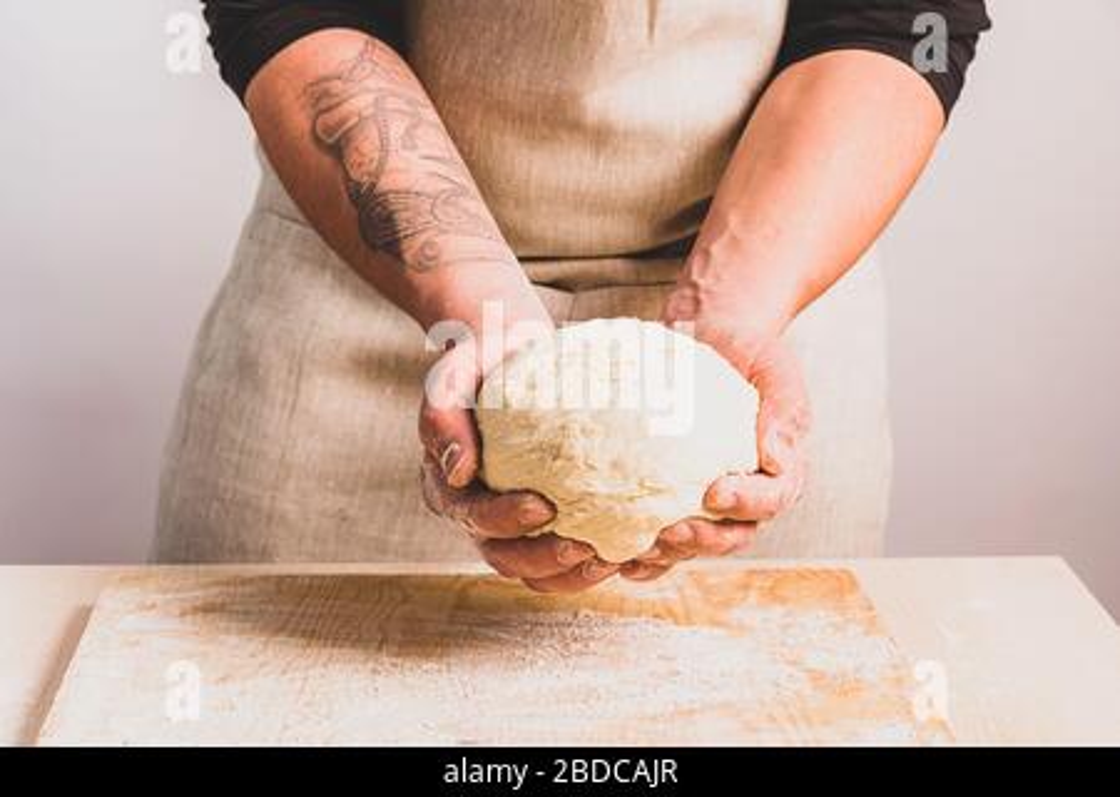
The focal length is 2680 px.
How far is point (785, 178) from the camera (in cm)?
176.0
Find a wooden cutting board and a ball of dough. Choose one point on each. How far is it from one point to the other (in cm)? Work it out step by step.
Wooden cutting board: at (489, 666), depth ≈ 158.0 cm
Ball of dough: at (616, 429), depth ≈ 154.6 cm
Gap across the image ≈ 15.8 cm
Depth gap = 158.0 - 154.6 = 3.4 cm
Total distance = √(gap across the image² + depth gap²) = √(15.8² + 3.4²) = 16.2 cm
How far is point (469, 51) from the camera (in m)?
1.813
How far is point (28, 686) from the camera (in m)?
1.596
